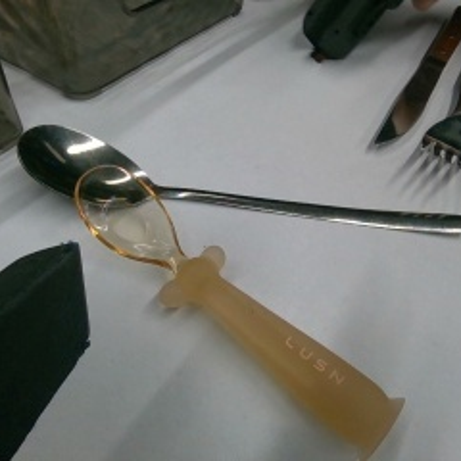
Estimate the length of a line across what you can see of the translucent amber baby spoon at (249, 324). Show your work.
Real size ≈ 12.9 cm
Edge pixels: (79, 180), (382, 436)
Size in pixels = sqrt((382 - 79)^2 + (436 - 180)^2) = 397 px
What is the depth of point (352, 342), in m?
0.14
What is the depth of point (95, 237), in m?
0.16
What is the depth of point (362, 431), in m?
0.11
